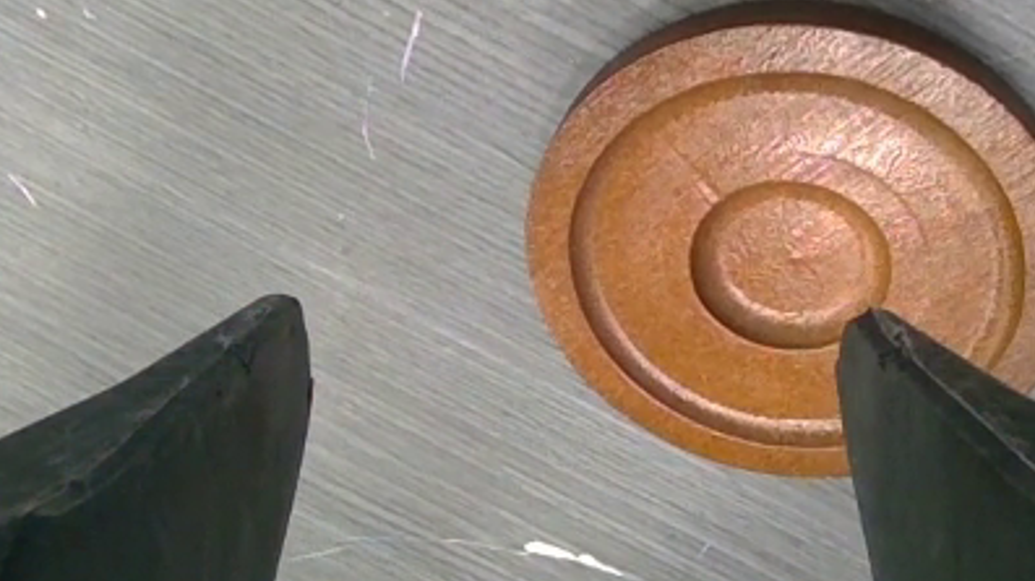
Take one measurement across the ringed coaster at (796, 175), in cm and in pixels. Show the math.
Physical span ≈ 10.7 cm
Edges: (559, 338), (1033, 128)
Span in the image = √((1033 − 559)² + (338 − 128)²) = 518 px
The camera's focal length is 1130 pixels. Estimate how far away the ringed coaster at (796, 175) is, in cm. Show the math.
Distance = focal length × physical span / span in the image = 1130 × 10.7 / 518 = 23.3 cm
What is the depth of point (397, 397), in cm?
28.5
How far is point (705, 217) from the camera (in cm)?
22.9
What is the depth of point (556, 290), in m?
0.24
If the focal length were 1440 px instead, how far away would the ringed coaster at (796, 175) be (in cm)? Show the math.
Distance = focal length × physical span / span in the image = 1440 × 10.7 / 518 = 29.7 cm
